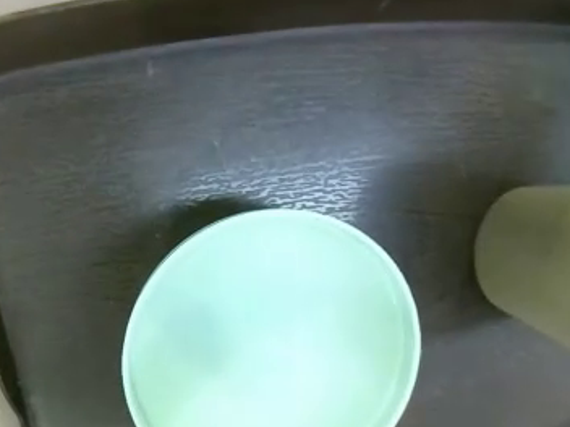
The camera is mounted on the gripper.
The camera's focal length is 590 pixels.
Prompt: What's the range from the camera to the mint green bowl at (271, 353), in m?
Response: 0.257

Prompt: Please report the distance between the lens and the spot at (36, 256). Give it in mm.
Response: 238

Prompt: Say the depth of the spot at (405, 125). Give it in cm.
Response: 27.6

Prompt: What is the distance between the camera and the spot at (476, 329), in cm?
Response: 29.5

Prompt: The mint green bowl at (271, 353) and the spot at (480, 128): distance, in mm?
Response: 152

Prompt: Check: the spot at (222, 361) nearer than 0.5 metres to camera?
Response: Yes

